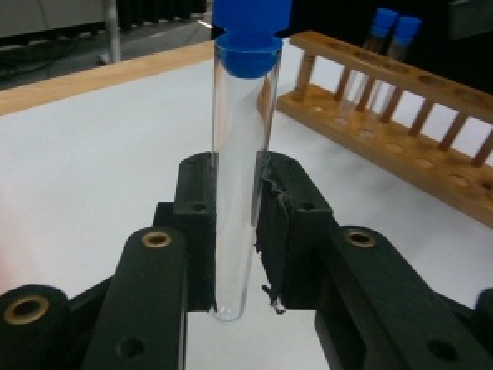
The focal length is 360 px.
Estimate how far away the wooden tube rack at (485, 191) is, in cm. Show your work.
True size ≈ 9.0 cm
Opposite edges: (393, 172), (429, 74)
Size in the image = √((429 - 393)² + (172 - 74)²) = 104 px
Distance from the camera = focal length · true size / size in the image = 360 · 9.0 / 104 = 31.2 cm
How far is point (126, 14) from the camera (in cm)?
222.0
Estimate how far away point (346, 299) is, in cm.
6.2
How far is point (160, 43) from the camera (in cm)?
217.4
